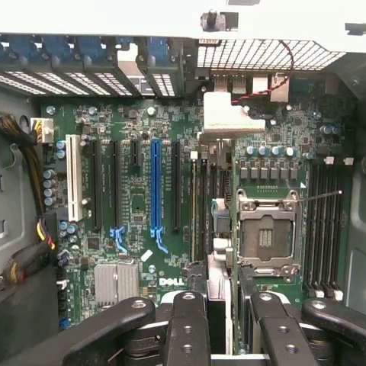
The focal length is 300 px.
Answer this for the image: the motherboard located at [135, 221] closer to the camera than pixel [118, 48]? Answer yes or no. no
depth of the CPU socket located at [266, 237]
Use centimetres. 31.2cm or so.
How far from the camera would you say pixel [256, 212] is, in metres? It's roughly 0.308m from the lens.
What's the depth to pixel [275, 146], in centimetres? Roughly 30.5cm.
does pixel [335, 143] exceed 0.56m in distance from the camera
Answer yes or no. no
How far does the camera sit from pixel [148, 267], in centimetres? Roughly 32.1cm from the viewpoint.
